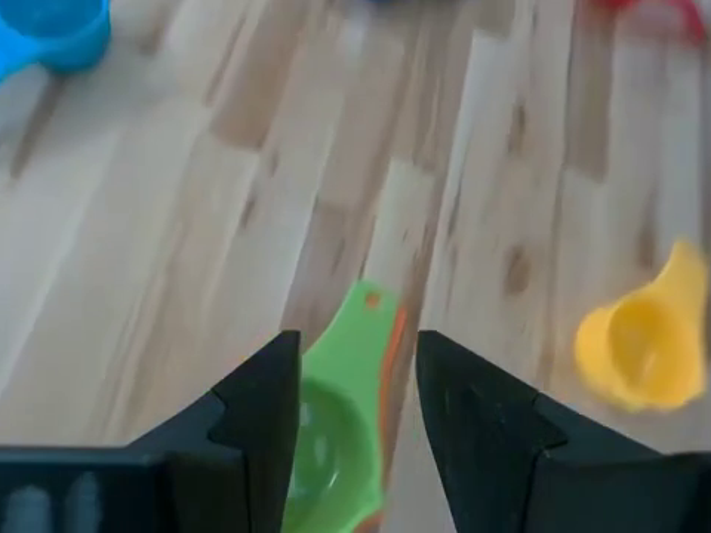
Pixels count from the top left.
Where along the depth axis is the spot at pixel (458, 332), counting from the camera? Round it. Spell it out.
Thirty-three centimetres.
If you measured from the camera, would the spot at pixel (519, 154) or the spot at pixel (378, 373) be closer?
The spot at pixel (378, 373).
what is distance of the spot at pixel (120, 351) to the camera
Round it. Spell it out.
Twenty-seven centimetres.
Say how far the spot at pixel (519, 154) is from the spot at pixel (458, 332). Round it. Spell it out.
Sixteen centimetres.
